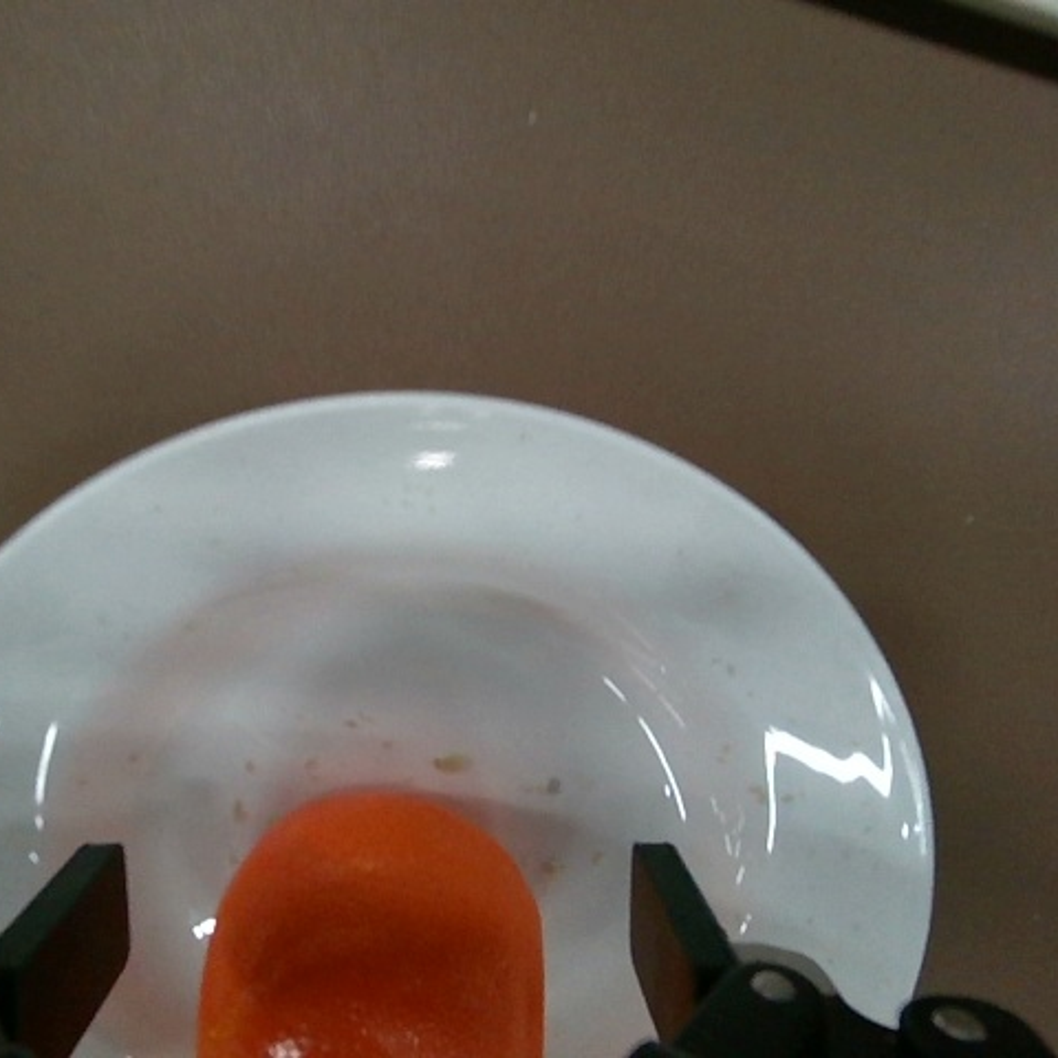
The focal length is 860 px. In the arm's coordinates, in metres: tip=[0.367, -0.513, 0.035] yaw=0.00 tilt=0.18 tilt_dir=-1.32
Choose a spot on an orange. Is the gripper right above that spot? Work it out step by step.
Orange: pixel (375, 935)
Going straight down, the gripper lands at: (381, 861)
Gap right in the image ≈ -0.001 m
Gap up in the image ≈ -0.003 m
Image right, in the arm's axes = (cos(yaw), sin(yaw)) = (cos(0.00), sin(0.00)) = (1.000, 0.000)
Image up, in the arm's axes = (-sin(yaw), cos(yaw)) = (0.000, 1.000)
Move = gap right × image right + gap up × image up = -0.001 × (1.000, 0.000) + (-0.003) × (0.000, 1.000) = (-0.001, -0.003) m
Goal = tip + move = (0.367, -0.513) + (-0.001, -0.003) = (0.366, -0.516) m
Length of the move = √((-0.001)² + (-0.003)²) = 0.003 m
Lined up (within 0.02 m)? 0.003 < 0.02, so yes
